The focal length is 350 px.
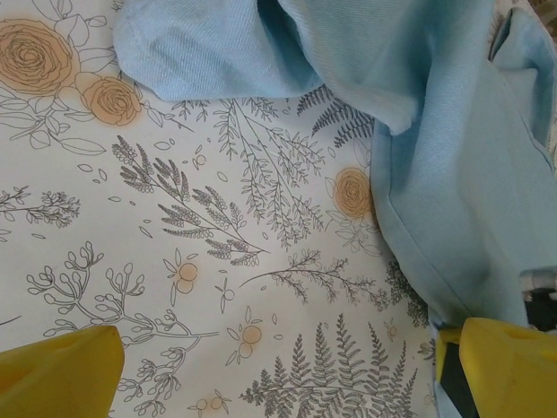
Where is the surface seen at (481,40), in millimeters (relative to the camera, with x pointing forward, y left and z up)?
(238, -140, 116)

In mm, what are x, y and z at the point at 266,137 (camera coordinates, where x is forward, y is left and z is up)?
(237, 8, 48)

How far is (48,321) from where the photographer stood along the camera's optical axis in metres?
0.169

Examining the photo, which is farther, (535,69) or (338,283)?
(535,69)

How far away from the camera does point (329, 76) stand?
19.0 centimetres

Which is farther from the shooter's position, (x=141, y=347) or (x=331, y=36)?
(x=331, y=36)

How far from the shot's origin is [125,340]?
0.604ft

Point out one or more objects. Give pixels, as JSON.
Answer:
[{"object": "trousers", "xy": [458, 175]}]

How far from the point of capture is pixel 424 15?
26.7cm

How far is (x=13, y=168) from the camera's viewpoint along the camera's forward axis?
0.549 ft

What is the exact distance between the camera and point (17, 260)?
0.541 feet

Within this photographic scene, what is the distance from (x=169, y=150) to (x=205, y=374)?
5.23 inches

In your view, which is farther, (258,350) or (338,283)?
(338,283)

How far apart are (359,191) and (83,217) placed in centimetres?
19.0

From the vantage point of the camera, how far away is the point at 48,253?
171 mm

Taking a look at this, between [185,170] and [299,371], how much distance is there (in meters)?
0.152

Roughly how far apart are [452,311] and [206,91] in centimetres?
24.3

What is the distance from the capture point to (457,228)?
10.13 inches
